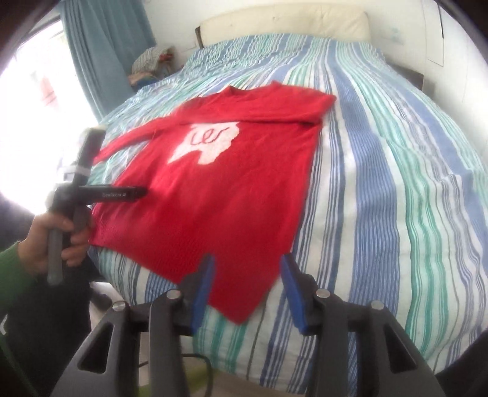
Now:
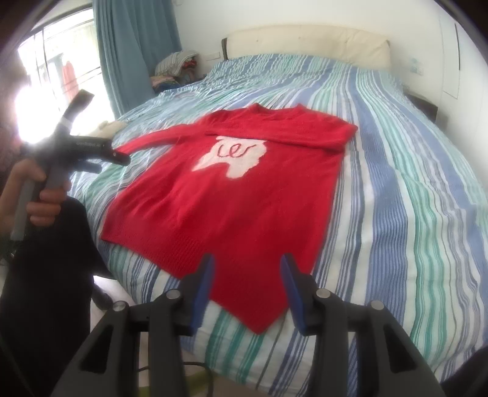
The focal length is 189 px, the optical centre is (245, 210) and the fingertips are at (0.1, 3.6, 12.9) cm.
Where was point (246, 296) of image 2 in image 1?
[223, 285]
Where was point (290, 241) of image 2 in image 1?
[265, 222]
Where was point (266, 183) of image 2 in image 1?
[238, 164]
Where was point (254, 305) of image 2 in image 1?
[232, 293]
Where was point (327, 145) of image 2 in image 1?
[303, 118]
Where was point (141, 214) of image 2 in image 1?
[121, 215]
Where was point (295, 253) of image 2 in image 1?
[270, 234]
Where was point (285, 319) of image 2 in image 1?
[266, 307]
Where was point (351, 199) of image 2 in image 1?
[330, 171]
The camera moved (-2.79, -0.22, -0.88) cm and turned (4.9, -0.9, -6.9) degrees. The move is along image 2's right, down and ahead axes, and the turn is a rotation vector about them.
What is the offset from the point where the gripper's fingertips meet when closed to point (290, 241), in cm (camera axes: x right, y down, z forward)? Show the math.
In image 1: (265, 222)
Lens distortion: too large to triangulate
Estimated depth ≈ 19.3 cm
Right of the camera ≈ 4.7 cm
Down from the camera ≈ 3.3 cm
Offset = (right, down, depth) - fingertips = (4.7, 3.3, 19.3) - (0.1, 3.6, 12.9) = (4.6, -0.3, 6.4) cm
Would closing now pinch that exact spot? no
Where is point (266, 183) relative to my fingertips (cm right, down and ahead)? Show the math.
In image 1: (238, 164)
Lens distortion: small
Corrected for the turn = (238, 164) rotated by (-4.9, 0.9, 6.9) degrees = (246, 180)
Shift in x = 246 - 266 = -20 px
Pixels from centre = 246 - 245 = 1 px
Depth = (focal length · move right - pixels from centre · move ahead) / shift = (189 · (-2.79) - 1 · (-0.88)) / (-20) = (-527.31 - (-0.88)) / (-20) = -526.43 / (-20) = 26.3 cm
Right of the camera = (x - centre x) · depth / focal length = (266 - 245) · 26.3 / 189 = 2.9 cm
Down from the camera = (y - centre y) · depth / focal length = (183 - 210) · 26.3 / 189 = -3.8 cm
Offset = (right, down, depth) - fingertips = (2.9, -3.8, 26.3) - (0.1, 3.6, 12.9) = (2.8, -7.4, 13.4) cm
Would closing now pinch that exact spot? no
